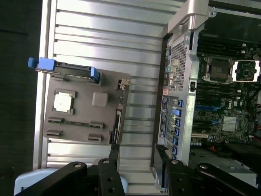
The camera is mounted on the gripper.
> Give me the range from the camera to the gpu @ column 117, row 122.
38.7 centimetres
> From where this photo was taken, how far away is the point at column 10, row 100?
124.6 centimetres
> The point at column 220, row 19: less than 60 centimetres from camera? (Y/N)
Y
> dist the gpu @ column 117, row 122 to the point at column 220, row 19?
33.5 centimetres
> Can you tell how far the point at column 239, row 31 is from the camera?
41.4 centimetres
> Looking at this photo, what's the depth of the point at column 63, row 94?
42.8 centimetres
